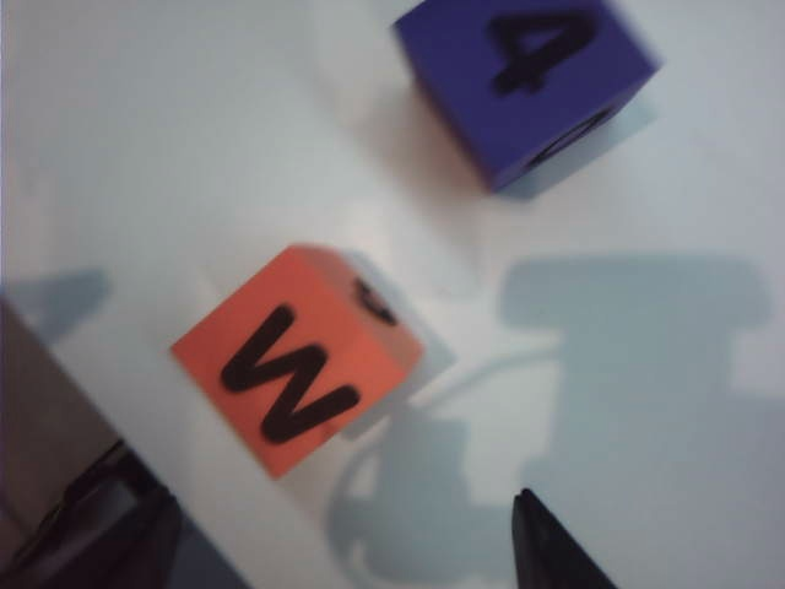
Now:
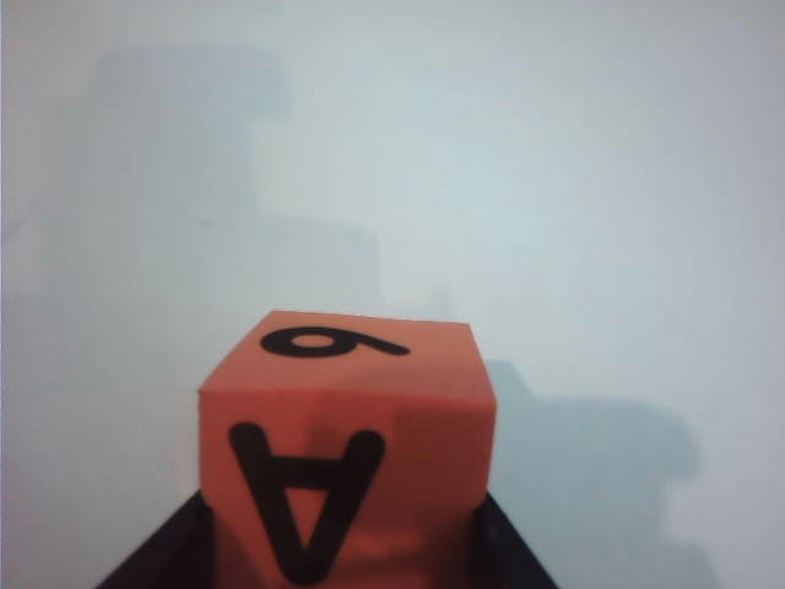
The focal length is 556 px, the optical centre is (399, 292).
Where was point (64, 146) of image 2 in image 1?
out of view
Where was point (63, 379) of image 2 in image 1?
[195, 17]
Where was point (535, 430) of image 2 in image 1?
[737, 80]
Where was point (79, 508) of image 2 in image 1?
[225, 153]
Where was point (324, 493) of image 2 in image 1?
moved
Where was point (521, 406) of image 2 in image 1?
[724, 52]
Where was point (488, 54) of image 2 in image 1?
out of view
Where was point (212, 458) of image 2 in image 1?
moved
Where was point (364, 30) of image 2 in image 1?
out of view
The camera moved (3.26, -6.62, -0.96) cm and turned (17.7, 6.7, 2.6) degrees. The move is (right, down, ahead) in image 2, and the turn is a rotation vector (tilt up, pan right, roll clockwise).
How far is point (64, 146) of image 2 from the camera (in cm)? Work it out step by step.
Match in image 1: out of view, so can't triangulate
Depth by eye ≈ 25.0 cm
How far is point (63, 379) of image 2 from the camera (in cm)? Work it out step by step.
Match in image 1: (195, 17)
Lens distortion: small
With the camera's turn undone = (195, 17) rotated by (-17.7, -6.7, -2.6) degrees = (133, 210)
Disparity in y = 210 − 379 = -169 px
Pixels from centre = 210 − 292 = -82 px
Depth = (focal length × move down − pixels from centre × move ahead) ÷ disparity = (556 × (-6.62) − (-82) × (-0.96)) ÷ (-169) = (-3680.72 − 78.72) ÷ (-169) = -3759.44 ÷ (-169) = 22.2 cm
